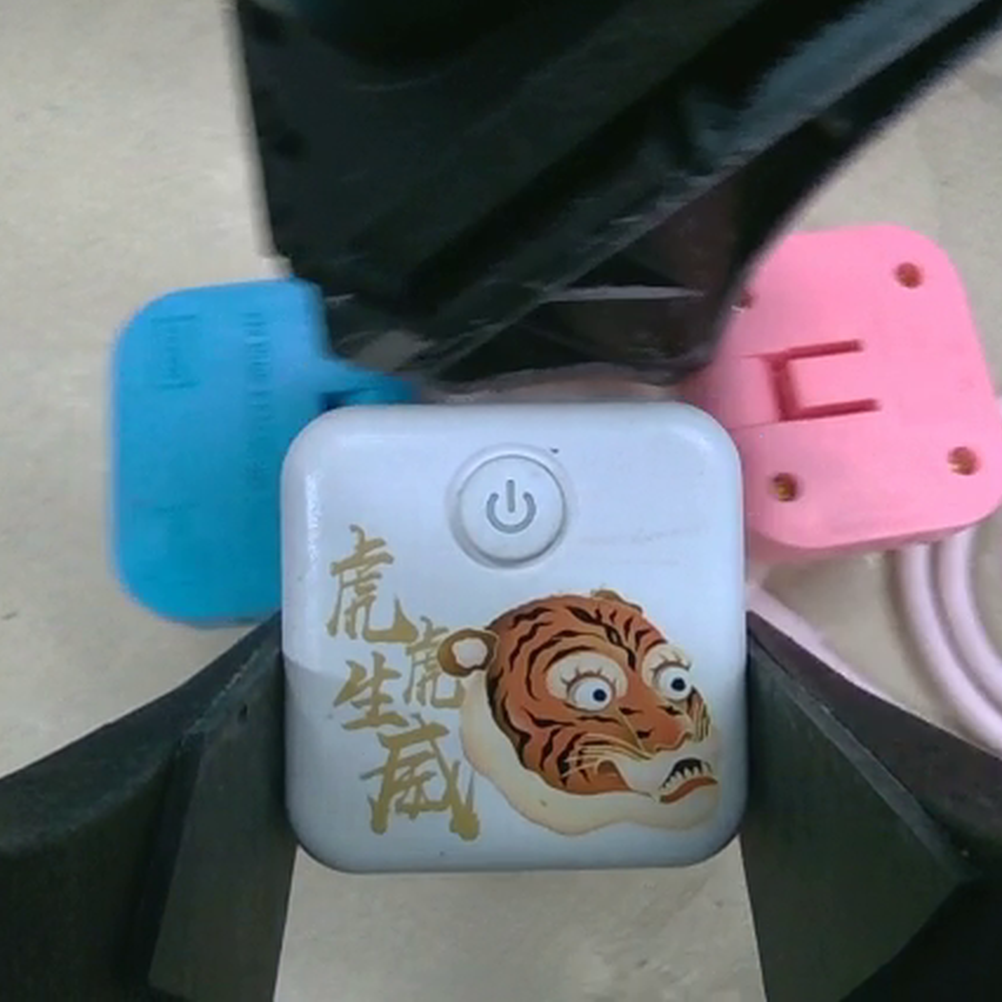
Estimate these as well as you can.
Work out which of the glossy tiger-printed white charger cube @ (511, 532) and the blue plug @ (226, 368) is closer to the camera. The glossy tiger-printed white charger cube.
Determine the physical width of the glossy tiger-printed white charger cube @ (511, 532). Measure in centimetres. 5.5cm.
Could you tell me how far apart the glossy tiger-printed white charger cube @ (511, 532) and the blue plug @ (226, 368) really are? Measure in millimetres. 88mm.
